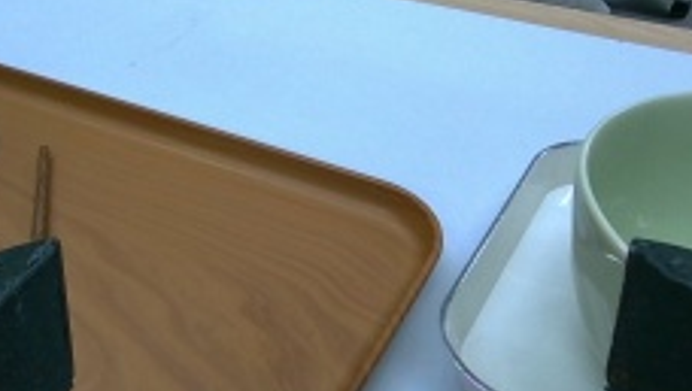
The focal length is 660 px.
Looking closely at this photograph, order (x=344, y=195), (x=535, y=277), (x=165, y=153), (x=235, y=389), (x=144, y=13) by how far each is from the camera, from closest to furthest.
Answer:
(x=235, y=389) < (x=535, y=277) < (x=344, y=195) < (x=165, y=153) < (x=144, y=13)

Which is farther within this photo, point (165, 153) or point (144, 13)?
point (144, 13)

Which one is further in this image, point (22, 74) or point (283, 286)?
point (22, 74)

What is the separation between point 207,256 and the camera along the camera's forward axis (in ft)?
0.793

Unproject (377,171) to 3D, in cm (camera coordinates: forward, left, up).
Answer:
(29.7, -1.3, 1.0)

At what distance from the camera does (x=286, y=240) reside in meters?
0.251

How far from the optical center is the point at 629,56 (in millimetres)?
398

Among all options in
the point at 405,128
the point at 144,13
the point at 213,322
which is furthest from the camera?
the point at 144,13

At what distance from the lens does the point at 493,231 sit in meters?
0.239

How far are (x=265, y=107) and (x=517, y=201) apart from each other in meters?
0.141

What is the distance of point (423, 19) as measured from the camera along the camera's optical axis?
436 mm

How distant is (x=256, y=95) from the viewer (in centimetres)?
34.9

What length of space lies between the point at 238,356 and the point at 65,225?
0.098m

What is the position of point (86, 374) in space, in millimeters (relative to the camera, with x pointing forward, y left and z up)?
(196, 81, -56)

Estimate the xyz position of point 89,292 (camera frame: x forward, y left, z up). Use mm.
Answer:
(223, 91, -34)

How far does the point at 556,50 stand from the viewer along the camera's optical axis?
404 millimetres

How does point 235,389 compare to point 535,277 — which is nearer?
point 235,389

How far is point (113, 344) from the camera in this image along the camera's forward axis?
0.675ft

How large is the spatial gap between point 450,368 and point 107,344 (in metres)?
0.110

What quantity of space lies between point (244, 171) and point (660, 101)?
0.159 meters

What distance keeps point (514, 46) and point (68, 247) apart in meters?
0.282

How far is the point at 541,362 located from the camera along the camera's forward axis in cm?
21.2

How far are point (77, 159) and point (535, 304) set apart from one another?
0.203m
